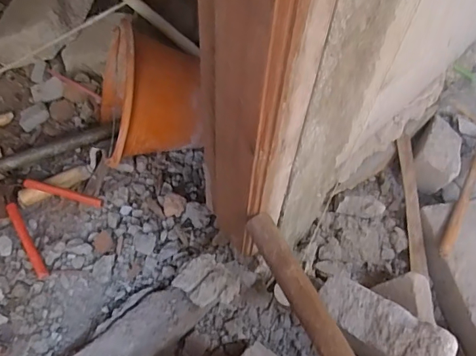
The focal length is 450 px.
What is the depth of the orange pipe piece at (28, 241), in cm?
75.9
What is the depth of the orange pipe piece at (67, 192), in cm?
77.9
